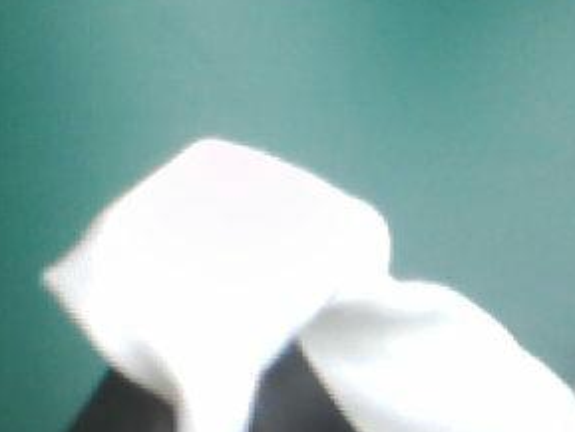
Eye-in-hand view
### I want to know how far the spot at pixel (36, 32) is from the camera. Answer in m.
The depth is 0.495 meters.

### What's the distance from my viewpoint to the spot at pixel (373, 104) (m)?
Looks like 0.495 meters.

### Distance of the spot at pixel (30, 202) from the lens (m)?
That's 0.453 meters.

### Camera-to-spot at pixel (488, 237) range (m)?
Approximately 0.467 meters.

### Could you estimate how far the spot at pixel (317, 385) is from the camera (m)?
0.098 meters.

### What is the Euclidean distance between the spot at pixel (317, 385) and the spot at pixel (536, 265) (m)?
I'd say 0.380 meters.

### Any idea how far the spot at pixel (488, 237) is from the spot at pixel (36, 32) (m)?
It's about 0.246 meters.

### Can you measure the spot at pixel (30, 202) to the spot at pixel (373, 104) (m)?
approx 0.175 meters

